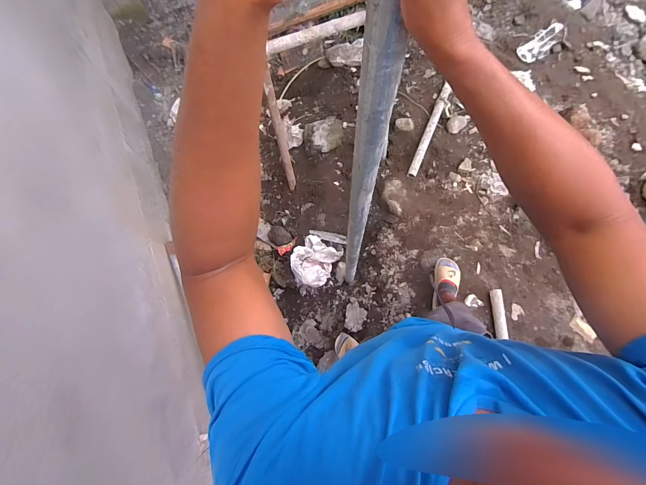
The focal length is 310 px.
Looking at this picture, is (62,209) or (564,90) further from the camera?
(564,90)

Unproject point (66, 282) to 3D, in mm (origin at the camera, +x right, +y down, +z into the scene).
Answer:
(-727, 114, 866)

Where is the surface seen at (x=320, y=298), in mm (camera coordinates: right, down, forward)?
(-12, 297, 1614)

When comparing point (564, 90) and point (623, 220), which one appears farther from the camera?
point (564, 90)

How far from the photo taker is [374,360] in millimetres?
334

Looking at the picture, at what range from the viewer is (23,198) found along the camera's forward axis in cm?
87.1

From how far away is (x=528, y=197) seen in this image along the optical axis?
1.105 feet

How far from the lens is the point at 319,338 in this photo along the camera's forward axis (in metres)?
1.52

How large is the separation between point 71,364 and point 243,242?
0.77m

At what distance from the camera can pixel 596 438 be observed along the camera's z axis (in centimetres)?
20.3

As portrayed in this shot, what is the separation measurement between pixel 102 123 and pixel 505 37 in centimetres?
253.8

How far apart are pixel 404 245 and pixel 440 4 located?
4.563ft

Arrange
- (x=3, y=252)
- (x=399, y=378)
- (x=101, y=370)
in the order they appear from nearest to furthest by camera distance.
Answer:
(x=399, y=378) < (x=3, y=252) < (x=101, y=370)

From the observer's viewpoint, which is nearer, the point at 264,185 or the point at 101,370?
the point at 101,370

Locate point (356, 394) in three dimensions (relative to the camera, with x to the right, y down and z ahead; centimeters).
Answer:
(2.8, 12.8, 25.6)

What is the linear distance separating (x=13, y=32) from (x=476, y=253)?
210.2cm

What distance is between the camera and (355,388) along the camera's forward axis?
26.7cm

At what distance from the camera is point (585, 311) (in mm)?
295

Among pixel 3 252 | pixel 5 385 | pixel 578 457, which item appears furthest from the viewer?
pixel 3 252

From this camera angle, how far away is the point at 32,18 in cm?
125.8

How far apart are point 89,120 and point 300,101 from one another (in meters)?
1.24

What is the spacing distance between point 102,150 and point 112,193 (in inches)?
8.81

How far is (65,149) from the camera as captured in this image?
1.15 m
